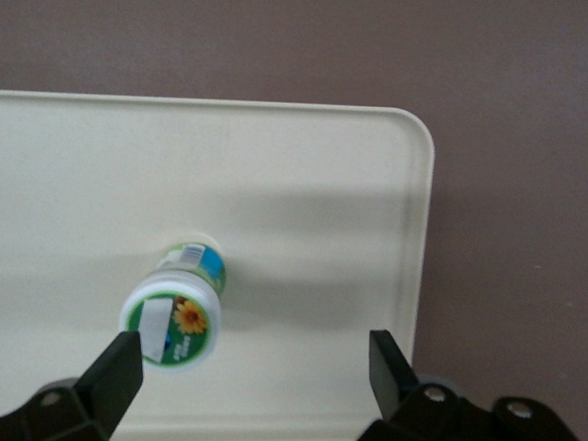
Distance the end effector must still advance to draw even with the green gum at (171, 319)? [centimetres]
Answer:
about 5.3 cm
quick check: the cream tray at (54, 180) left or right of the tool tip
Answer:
left
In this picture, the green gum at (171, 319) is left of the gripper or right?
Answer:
left
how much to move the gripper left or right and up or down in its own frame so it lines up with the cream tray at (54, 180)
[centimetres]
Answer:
left: 15.3 cm and up: 5.1 cm
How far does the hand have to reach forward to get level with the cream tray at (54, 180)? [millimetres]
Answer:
about 127 mm
